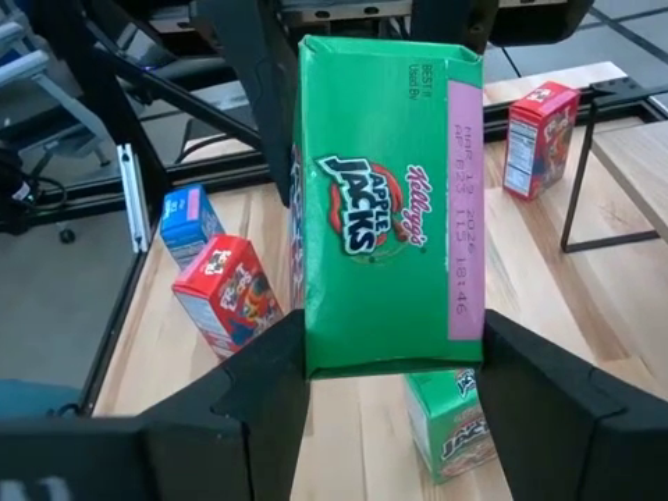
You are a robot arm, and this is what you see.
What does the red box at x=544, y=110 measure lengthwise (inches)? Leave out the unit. 5.3
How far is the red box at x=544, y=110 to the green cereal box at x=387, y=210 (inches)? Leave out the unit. 18.9
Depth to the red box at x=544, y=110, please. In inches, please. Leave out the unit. 19.4
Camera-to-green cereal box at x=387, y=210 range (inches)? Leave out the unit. 3.5
